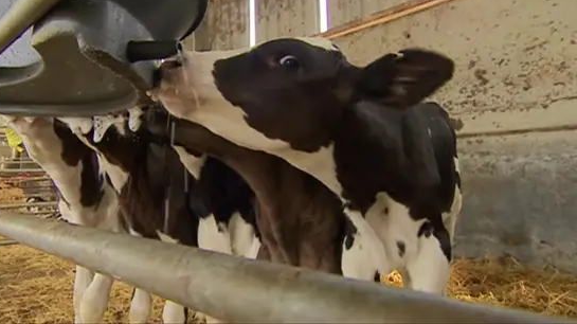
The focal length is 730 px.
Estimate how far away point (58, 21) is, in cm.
79.2
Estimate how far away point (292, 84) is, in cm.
124.0
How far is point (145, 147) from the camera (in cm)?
192.5
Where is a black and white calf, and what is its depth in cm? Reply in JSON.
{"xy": [341, 140], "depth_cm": 134.8}
